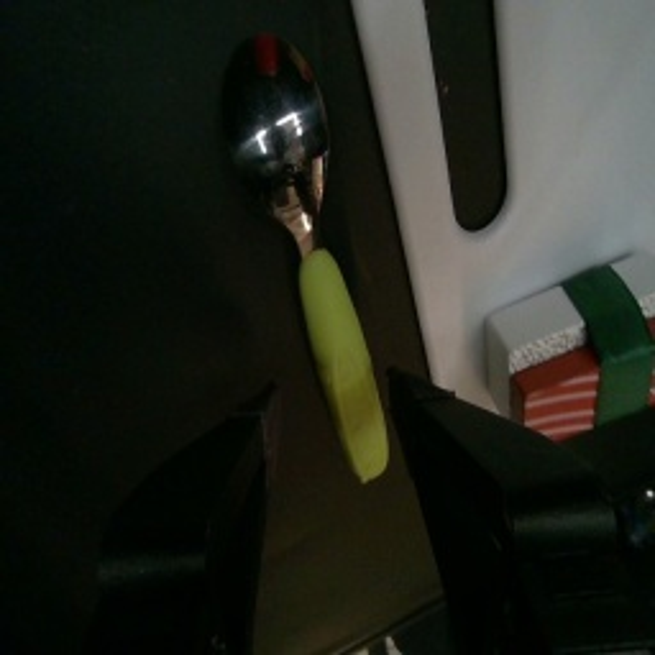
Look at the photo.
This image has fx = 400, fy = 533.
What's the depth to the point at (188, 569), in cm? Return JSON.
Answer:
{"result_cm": 7}
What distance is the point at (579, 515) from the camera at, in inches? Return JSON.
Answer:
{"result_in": 3}
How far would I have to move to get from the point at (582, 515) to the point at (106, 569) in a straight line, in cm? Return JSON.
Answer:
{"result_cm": 8}
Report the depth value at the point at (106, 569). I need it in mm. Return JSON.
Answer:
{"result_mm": 68}
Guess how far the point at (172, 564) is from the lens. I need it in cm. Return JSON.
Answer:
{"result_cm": 7}
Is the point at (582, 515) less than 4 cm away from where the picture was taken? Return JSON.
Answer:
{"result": false}
